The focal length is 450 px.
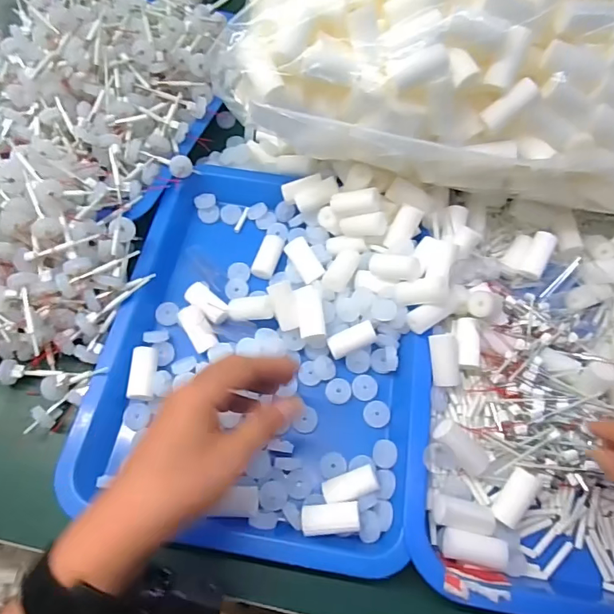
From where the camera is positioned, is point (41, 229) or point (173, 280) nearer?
point (41, 229)

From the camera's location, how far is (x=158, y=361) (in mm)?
381

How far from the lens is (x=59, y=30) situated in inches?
15.95

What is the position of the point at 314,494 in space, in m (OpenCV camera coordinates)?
(0.005, 0.142, 0.342)

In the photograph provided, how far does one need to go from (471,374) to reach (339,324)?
117 mm

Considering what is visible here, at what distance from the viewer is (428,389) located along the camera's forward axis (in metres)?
0.357

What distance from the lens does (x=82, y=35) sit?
16.14 inches

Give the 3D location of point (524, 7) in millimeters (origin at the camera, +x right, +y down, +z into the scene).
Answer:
(149, -204, 308)

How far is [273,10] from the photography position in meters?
0.316

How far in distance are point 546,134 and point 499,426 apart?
228 millimetres

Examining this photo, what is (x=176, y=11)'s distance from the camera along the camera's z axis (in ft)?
1.573

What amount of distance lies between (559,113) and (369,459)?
0.979 feet

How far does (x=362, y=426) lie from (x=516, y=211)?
0.255 metres

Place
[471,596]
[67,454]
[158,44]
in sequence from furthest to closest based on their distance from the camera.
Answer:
[158,44] > [67,454] > [471,596]

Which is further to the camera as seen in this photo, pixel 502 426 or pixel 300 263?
pixel 300 263

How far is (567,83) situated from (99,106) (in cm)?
38.8

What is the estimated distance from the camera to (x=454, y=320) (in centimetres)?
37.8

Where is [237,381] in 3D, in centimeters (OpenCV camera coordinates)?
(-4.2, 4.5, 27.5)

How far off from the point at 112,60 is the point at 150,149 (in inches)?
3.28

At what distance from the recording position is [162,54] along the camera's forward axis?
0.449 meters

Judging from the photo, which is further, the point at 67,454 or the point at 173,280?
the point at 173,280

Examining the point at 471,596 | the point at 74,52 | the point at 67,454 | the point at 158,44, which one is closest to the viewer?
the point at 471,596

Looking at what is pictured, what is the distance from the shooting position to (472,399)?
0.364 metres
